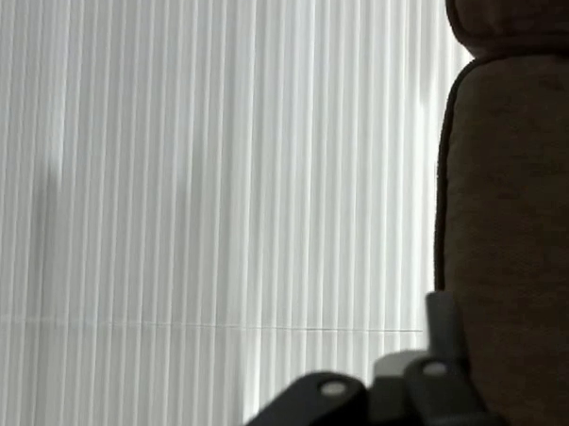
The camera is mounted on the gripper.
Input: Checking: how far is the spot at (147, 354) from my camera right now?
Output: Approximately 937 mm.
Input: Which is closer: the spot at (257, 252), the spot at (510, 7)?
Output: The spot at (510, 7), I think.
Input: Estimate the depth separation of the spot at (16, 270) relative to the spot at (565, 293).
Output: 595 mm.
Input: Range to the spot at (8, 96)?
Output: 1046 mm.
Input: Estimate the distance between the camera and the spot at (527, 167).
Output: It's about 446 mm away.
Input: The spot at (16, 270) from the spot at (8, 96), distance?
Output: Close to 245 mm.
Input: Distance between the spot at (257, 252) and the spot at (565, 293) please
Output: Straight line: 547 mm.
